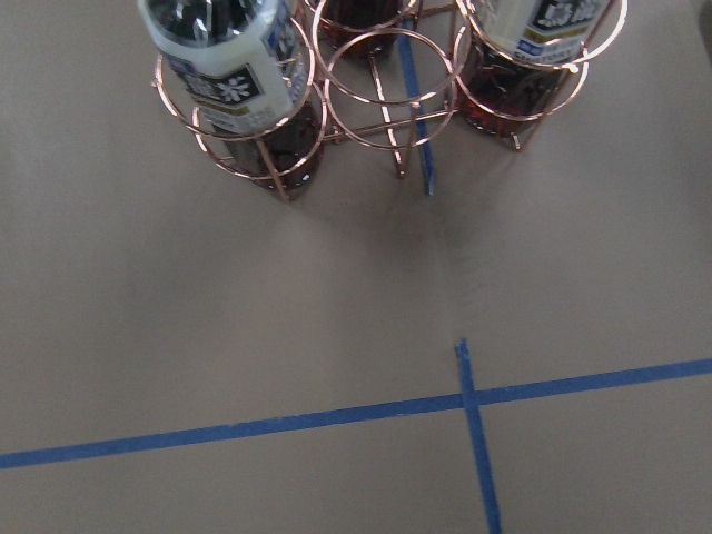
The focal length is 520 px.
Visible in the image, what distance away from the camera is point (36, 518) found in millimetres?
354

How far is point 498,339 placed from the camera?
1.182 feet

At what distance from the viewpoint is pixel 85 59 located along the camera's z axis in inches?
16.39

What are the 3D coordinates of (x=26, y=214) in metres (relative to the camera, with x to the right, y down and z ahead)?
(-0.252, -0.043, 0.394)

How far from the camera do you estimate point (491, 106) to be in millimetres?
339

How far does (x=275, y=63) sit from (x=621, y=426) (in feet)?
1.02

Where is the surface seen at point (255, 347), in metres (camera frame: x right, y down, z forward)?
(-0.072, 0.055, 0.368)

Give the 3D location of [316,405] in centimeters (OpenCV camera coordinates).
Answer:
(-2.8, 9.4, 35.8)

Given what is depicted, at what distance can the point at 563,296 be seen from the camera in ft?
1.19

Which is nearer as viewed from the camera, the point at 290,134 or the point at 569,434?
the point at 290,134

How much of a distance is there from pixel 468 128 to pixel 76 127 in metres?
0.30

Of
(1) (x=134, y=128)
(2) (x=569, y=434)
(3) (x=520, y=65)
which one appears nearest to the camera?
(3) (x=520, y=65)

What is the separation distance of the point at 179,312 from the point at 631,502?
1.092 feet

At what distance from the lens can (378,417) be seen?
1.164 feet

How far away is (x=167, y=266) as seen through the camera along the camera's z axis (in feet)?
1.25

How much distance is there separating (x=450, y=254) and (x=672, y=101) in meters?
0.20

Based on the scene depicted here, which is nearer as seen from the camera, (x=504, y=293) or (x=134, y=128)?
(x=504, y=293)

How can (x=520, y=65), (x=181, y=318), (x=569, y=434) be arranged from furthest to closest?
(x=181, y=318), (x=569, y=434), (x=520, y=65)

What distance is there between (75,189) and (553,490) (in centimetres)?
40.6

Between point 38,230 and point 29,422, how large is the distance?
140 mm

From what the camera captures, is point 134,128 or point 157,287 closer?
point 157,287

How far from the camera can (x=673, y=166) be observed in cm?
37.7

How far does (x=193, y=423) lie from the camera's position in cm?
36.0
